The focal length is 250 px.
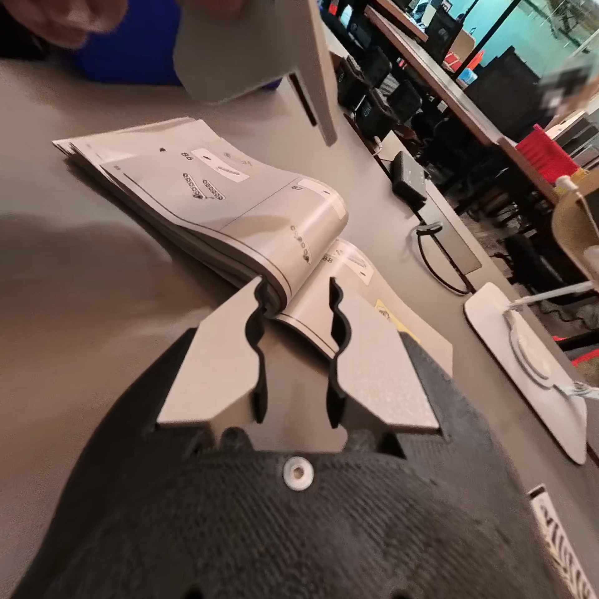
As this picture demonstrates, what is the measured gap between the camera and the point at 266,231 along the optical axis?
0.181m

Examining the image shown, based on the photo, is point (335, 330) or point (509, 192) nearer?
point (335, 330)

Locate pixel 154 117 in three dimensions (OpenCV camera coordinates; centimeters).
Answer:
(-13.3, -16.6, 23.0)

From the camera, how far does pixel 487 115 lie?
187.6 cm

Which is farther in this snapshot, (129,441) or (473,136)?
(473,136)

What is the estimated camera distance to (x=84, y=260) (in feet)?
0.484

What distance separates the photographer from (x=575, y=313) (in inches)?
124.71

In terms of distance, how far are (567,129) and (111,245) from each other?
12.280 feet

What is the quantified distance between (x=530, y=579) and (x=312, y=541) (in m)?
0.034

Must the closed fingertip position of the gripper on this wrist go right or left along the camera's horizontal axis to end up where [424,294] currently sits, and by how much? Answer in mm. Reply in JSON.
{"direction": "right", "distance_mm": 156}

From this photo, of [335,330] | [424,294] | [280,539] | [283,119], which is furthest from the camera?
[283,119]

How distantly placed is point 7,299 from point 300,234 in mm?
167

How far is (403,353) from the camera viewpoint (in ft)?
0.272

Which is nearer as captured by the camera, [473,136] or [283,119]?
[283,119]

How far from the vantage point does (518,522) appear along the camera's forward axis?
0.154 feet

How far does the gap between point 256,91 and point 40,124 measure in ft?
0.898

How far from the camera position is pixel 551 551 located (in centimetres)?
21.4

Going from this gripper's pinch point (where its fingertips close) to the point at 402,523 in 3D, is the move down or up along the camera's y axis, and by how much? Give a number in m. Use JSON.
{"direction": "down", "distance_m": 0.053}

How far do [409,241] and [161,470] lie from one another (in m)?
0.384

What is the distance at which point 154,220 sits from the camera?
0.175m

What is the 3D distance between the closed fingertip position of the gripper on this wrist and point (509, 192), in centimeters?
173.8

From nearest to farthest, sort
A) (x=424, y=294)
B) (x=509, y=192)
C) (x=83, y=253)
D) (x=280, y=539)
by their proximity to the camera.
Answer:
(x=280, y=539)
(x=83, y=253)
(x=424, y=294)
(x=509, y=192)

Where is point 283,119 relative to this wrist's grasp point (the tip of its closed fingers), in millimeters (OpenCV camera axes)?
(-23, -235, 197)

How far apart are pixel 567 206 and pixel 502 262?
319.5 centimetres

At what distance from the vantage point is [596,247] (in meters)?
0.233

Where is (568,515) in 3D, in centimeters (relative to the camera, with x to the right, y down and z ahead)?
(26.5, 21.3, 24.8)

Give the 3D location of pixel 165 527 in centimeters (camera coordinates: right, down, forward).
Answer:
(-2.3, 3.9, 4.3)
